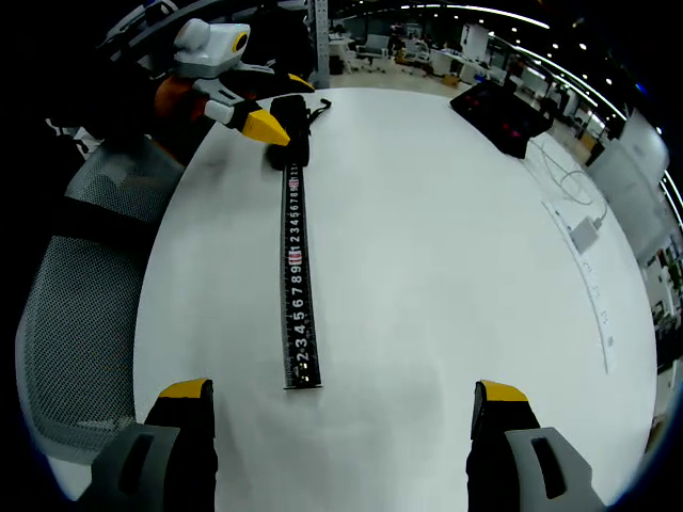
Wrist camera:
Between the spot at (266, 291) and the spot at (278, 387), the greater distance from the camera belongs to the spot at (266, 291).
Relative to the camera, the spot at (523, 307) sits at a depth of seventeen centimetres.
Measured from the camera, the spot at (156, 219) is twenty-three centimetres away.
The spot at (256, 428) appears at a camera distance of thirteen centimetres.
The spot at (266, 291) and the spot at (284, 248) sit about four centimetres from each other.
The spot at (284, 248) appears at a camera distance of nineteen centimetres.
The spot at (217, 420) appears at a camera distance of thirteen centimetres.
